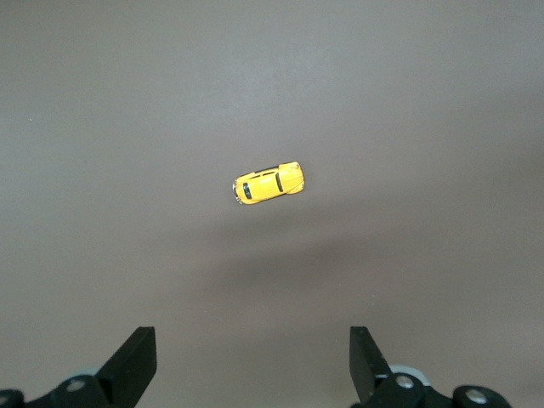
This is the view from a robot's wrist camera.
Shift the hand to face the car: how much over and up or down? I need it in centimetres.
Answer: 0.3 centimeters right, 7.1 centimeters up
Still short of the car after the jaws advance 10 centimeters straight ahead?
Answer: yes
